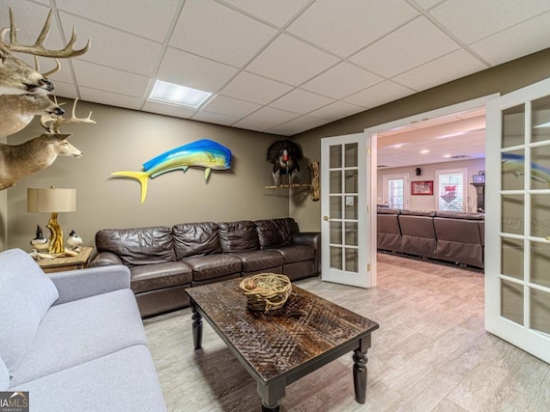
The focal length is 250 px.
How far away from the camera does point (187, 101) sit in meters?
3.04

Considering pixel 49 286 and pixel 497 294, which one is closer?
pixel 49 286

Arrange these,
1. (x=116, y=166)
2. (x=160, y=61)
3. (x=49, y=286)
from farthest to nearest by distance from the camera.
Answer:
(x=116, y=166) > (x=160, y=61) > (x=49, y=286)

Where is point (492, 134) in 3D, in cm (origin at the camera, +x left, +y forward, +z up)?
(-191, 214, 63)

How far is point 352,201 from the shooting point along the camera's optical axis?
354 centimetres

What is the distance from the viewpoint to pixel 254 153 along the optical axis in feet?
14.2

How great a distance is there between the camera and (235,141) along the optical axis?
162 inches

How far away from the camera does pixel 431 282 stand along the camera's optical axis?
3.52 metres

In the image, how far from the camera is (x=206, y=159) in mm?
3745

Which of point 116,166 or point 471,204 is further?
point 471,204

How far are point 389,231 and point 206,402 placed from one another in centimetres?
478

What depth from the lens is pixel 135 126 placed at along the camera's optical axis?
3269mm

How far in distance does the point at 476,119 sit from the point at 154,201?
5067mm

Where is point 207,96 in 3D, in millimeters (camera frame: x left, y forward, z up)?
(783, 2855, 1267)

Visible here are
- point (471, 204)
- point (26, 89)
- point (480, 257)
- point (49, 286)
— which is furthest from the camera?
point (471, 204)

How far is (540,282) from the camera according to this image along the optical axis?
6.12 ft

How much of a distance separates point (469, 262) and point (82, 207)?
5719 millimetres

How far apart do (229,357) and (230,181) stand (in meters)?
2.71

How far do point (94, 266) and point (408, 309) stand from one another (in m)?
3.25

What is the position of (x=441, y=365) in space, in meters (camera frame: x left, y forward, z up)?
(-1.21, 1.78, -1.16)

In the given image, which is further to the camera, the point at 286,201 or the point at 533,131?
the point at 286,201

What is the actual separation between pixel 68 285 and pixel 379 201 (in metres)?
10.3

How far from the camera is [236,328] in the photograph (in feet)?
4.63
